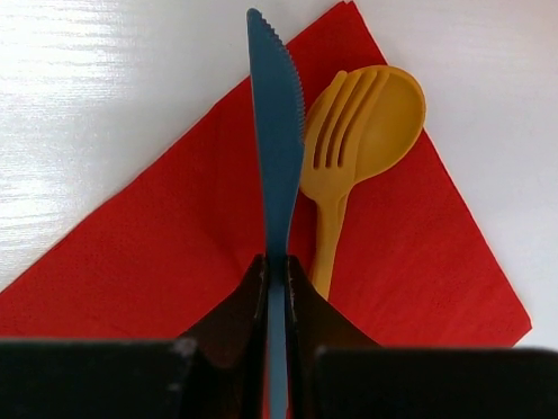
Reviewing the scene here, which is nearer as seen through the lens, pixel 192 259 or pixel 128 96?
pixel 128 96

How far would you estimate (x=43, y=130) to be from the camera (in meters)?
0.136

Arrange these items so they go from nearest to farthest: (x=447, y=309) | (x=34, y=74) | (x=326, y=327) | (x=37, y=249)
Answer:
(x=326, y=327)
(x=34, y=74)
(x=37, y=249)
(x=447, y=309)

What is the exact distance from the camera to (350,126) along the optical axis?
14.9 centimetres

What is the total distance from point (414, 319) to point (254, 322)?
0.467 feet

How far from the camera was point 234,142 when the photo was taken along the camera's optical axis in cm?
15.1

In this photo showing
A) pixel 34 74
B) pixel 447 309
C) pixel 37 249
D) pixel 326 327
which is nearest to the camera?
pixel 326 327

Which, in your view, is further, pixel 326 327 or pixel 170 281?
pixel 170 281

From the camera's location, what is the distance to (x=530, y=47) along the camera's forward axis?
6.62 inches

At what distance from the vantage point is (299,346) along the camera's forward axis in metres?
0.074

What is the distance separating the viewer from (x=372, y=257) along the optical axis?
186mm

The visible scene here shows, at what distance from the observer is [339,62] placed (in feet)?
0.493

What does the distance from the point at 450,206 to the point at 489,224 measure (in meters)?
0.028

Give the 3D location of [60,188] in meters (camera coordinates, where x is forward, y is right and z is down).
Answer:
(0.145, -0.072, -0.007)

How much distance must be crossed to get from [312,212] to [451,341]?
113mm

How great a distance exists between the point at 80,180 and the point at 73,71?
0.035 metres

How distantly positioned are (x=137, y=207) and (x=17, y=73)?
53 mm

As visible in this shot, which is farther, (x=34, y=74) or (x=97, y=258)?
(x=97, y=258)

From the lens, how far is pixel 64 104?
0.135m

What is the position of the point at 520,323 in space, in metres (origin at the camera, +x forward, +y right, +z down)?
(0.231, 0.128, 0.061)

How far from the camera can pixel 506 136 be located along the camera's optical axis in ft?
0.598

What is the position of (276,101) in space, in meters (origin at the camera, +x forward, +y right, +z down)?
(0.123, -0.001, -0.030)

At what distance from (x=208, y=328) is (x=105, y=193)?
8.4 centimetres
